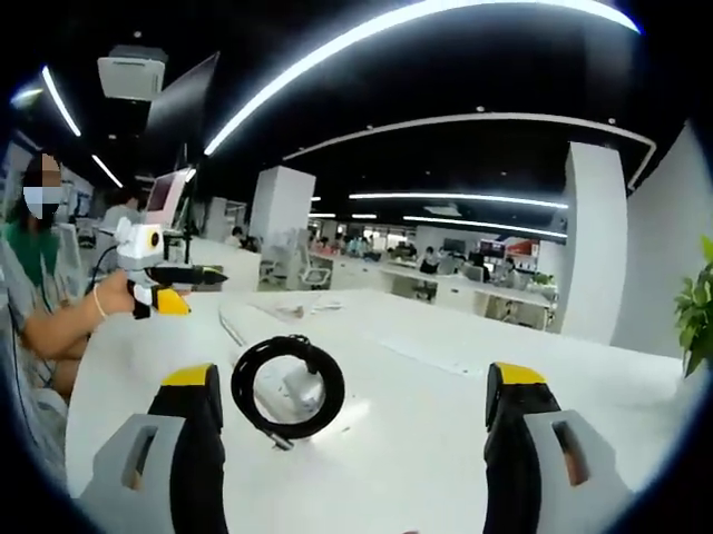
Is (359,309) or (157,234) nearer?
(157,234)

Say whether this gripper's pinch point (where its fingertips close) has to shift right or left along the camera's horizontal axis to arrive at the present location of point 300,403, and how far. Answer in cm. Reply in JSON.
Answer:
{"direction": "left", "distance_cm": 6.1}

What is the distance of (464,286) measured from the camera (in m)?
2.23

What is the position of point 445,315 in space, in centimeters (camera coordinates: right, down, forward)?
(35.6, 19.1, 86.5)

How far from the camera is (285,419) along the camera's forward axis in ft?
0.70

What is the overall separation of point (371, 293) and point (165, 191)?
107.9 centimetres

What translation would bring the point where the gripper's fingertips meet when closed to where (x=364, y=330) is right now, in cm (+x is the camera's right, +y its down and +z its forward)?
(1.6, 10.9, 46.0)

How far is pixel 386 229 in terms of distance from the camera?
5395 millimetres

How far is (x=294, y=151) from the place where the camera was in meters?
4.10

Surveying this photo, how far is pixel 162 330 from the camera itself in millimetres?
342

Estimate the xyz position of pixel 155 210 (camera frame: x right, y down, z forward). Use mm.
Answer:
(-860, -243, 727)

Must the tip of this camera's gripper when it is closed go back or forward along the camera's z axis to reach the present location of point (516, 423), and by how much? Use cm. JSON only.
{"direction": "back", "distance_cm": 7.3}

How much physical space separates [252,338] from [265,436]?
25.9 cm

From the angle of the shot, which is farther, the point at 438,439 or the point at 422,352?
the point at 422,352

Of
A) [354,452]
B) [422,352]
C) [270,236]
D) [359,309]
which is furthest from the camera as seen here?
[270,236]

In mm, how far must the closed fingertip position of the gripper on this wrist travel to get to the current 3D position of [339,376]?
83

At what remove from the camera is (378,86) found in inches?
85.57

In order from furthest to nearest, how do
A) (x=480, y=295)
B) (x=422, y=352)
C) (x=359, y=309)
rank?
1. (x=480, y=295)
2. (x=359, y=309)
3. (x=422, y=352)

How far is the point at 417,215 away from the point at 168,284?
18.164 ft

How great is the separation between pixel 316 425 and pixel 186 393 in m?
0.15

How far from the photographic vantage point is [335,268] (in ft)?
11.07

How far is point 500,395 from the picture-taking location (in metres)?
0.07

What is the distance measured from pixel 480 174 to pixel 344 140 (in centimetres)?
243.6

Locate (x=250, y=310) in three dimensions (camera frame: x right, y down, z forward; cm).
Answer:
(-28.4, 12.0, 59.1)

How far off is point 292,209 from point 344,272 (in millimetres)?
2315

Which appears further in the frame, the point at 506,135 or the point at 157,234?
the point at 506,135

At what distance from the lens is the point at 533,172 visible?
2761mm
